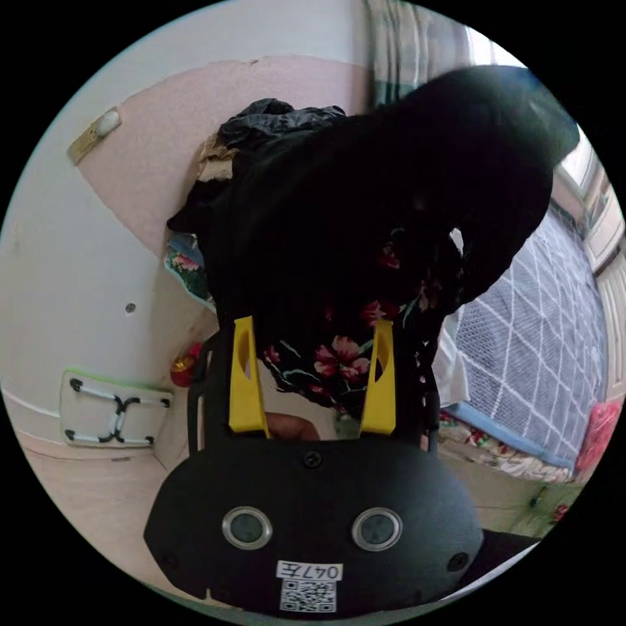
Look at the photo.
Input: Which lies at a shorter distance from the camera: the spot at (178,186) or the spot at (465,409)?
[A] the spot at (465,409) [B] the spot at (178,186)
Output: [A] the spot at (465,409)
Input: In terms of distance from the camera, by what margin does the spot at (156,274) exceed the spot at (364,340)?
[A] 0.19 m [B] 0.33 m
Output: [B] 0.33 m
Input: Looking at this photo, what's the depth of the spot at (456,379)?
[A] 0.29 m [B] 0.17 m [C] 0.49 m [D] 0.83 m
Output: [A] 0.29 m
Input: What is the distance between the spot at (364,340) and the spot at (156,274), measured point to point?
[A] 0.57 m [B] 0.81 m
Output: [B] 0.81 m
Input: How far off is the spot at (305,385) from whoever took this picture?
[A] 0.56 m [B] 0.34 m
Output: [B] 0.34 m
Input: If I'm looking through this camera, how far away is the spot at (441,436)?
[A] 0.61 m [B] 0.30 m
Output: [B] 0.30 m
Input: how far is the spot at (465,409) from the spot at (456,379) in real life
[A] 0.04 m [B] 0.09 m
Output: [B] 0.09 m
